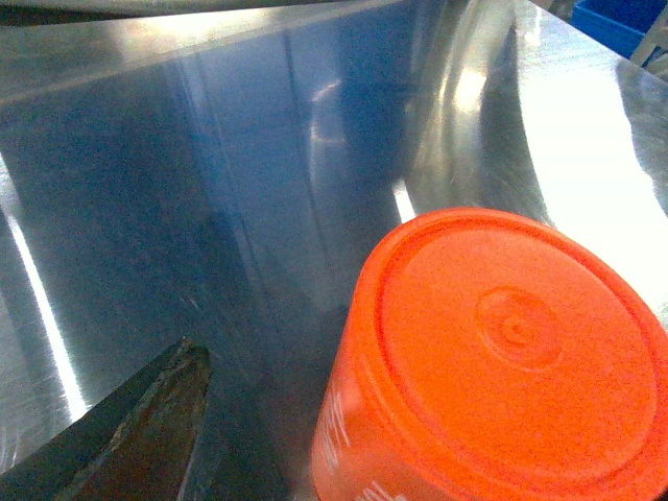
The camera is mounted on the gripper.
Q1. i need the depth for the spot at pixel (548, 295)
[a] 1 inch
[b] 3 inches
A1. b

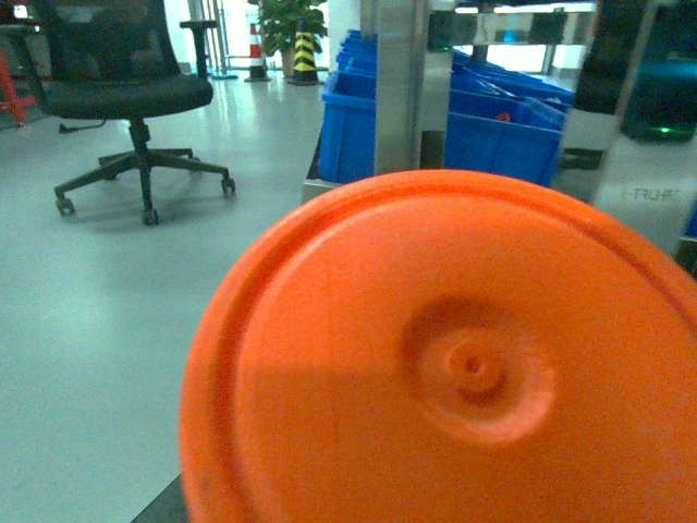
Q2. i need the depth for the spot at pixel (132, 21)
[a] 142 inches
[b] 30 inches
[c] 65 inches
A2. c

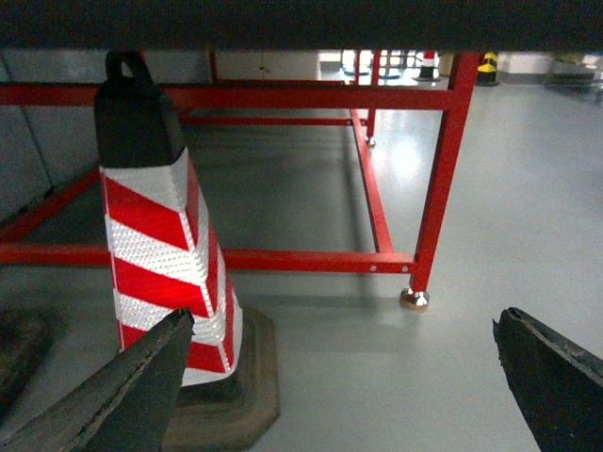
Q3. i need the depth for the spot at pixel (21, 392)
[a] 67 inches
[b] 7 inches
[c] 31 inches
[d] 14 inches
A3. c

